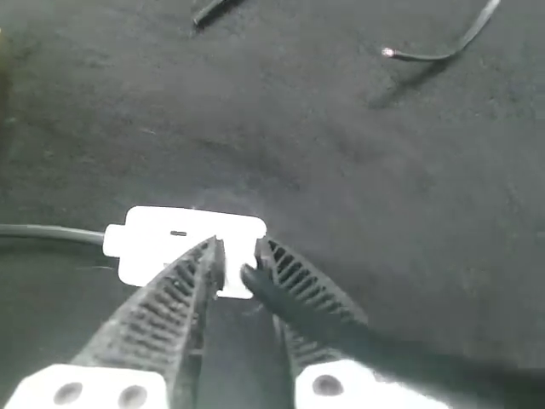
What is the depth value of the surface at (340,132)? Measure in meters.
It's roughly 0.164 meters from the lens.
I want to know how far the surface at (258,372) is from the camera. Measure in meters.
Looks like 0.150 meters.
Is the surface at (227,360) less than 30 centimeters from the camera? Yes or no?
yes
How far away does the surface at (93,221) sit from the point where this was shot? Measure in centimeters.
Looks like 15.1 centimeters.
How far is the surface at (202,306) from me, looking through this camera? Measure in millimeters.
Estimated at 99 millimeters.
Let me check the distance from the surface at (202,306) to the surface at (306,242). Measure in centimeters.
About 6.7 centimeters.
